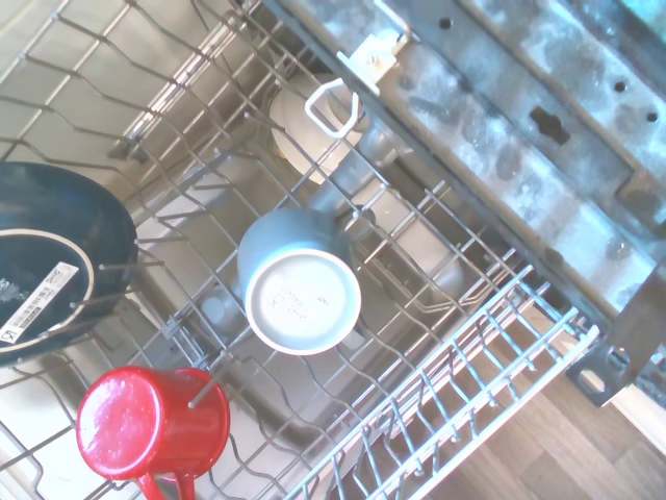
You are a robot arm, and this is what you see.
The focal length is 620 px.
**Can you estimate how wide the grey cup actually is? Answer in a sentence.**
From the image, the width of the grey cup is estimated at 3.1 inches.

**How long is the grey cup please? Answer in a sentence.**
The true length of the grey cup, not its pixel size, is 4.3 inches.

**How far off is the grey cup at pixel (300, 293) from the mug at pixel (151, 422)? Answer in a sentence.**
Measured in 3D, the distance from the mug to the grey cup is 5.4 inches.

